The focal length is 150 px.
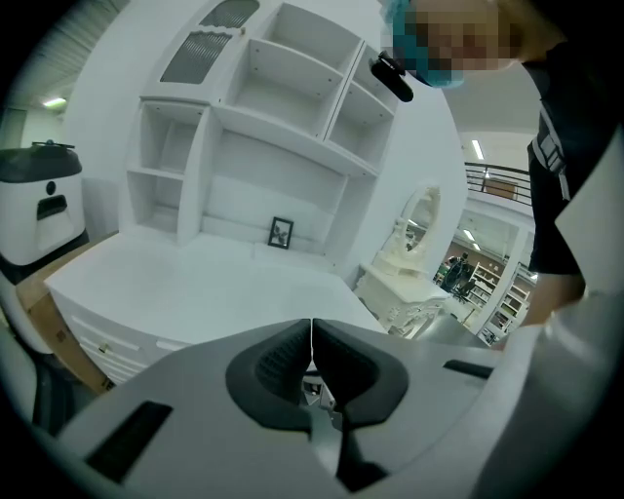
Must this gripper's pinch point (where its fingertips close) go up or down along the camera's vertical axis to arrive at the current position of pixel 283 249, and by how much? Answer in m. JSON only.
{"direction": "up", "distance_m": 0.052}

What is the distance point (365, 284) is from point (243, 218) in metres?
0.986

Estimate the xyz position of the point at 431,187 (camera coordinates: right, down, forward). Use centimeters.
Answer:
(110.4, -57.0, 109.6)

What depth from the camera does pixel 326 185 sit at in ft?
2.726

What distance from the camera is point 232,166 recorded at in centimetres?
63.4

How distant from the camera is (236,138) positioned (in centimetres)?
58.5

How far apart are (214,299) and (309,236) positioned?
66.3 cm

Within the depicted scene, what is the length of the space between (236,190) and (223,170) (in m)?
0.124

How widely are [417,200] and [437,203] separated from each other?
0.401m

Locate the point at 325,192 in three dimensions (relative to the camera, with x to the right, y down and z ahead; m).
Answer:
(0.076, -0.337, 0.846)

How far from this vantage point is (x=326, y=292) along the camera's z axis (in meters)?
0.577

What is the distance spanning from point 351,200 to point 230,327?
786 millimetres

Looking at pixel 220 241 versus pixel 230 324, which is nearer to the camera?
pixel 230 324

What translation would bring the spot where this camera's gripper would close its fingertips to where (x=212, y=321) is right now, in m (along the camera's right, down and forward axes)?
(-0.235, 0.111, 0.167)

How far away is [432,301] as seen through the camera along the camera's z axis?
3.404 ft

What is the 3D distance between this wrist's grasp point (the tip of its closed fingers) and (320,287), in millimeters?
507

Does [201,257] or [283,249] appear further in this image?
[283,249]

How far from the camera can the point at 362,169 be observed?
2.004ft

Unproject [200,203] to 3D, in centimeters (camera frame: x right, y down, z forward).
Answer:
(-52.7, -21.5, 58.2)

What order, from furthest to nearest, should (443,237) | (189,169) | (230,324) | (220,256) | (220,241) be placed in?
(443,237), (220,241), (220,256), (189,169), (230,324)

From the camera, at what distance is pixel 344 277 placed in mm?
1184

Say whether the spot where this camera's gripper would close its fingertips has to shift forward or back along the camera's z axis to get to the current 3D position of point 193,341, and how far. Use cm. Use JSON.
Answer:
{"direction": "forward", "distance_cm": 10.3}

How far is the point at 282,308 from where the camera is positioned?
410 millimetres

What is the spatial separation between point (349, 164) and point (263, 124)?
0.395 metres

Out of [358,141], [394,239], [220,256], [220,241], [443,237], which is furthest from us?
[443,237]

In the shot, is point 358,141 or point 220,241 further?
point 358,141

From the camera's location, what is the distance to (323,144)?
1.629ft
